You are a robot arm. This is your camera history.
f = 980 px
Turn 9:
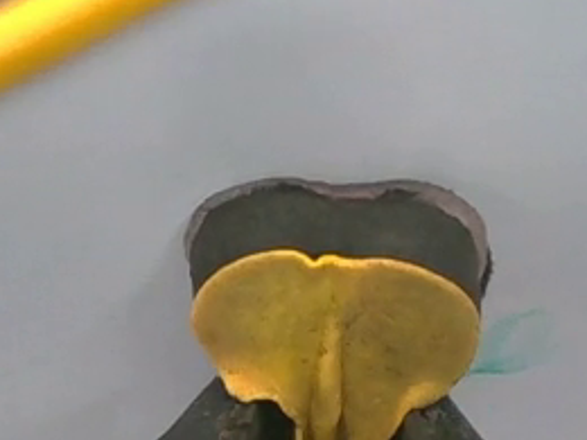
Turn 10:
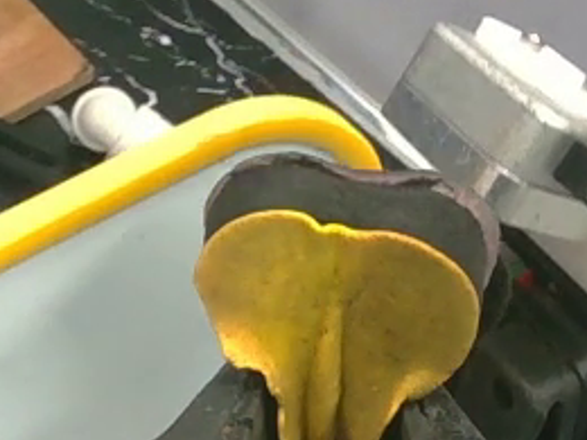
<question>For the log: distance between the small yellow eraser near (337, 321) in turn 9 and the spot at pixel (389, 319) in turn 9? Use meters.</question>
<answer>0.006m</answer>
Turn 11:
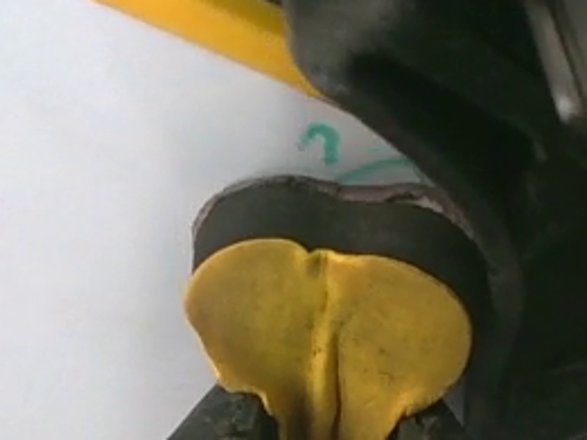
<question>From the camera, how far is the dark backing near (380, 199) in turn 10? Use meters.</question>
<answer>0.118m</answer>
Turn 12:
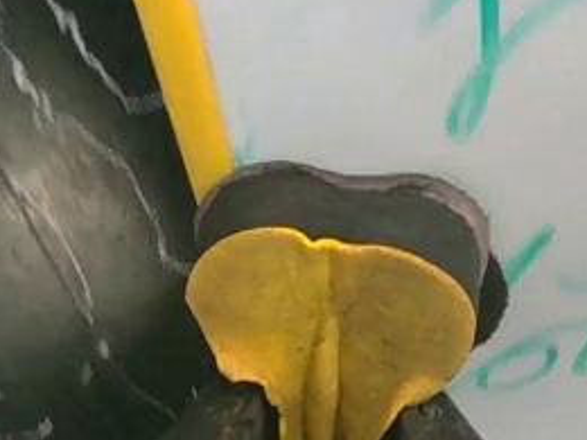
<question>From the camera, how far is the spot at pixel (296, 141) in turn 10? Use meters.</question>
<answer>0.156m</answer>
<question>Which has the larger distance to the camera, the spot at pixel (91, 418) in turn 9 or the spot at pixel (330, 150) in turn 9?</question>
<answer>the spot at pixel (91, 418) in turn 9</answer>
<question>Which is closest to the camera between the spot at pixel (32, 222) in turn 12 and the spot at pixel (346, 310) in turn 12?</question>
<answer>the spot at pixel (346, 310) in turn 12</answer>
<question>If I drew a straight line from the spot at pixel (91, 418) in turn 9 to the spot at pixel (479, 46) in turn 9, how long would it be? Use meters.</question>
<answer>0.090m</answer>
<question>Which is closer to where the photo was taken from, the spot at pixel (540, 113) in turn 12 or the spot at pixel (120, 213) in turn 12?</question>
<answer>the spot at pixel (540, 113) in turn 12</answer>
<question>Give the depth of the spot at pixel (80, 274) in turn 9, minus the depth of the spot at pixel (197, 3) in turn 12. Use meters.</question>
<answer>0.021m</answer>
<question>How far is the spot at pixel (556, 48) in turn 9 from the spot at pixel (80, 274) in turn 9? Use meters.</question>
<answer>0.067m</answer>
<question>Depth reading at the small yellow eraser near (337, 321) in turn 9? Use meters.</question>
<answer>0.121m</answer>
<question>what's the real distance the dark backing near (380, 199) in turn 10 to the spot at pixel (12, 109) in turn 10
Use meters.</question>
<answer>0.455m</answer>
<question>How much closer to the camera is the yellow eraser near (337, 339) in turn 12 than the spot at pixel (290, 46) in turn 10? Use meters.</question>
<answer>0.562m</answer>
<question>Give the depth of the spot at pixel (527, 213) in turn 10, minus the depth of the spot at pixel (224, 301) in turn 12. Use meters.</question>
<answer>0.064m</answer>
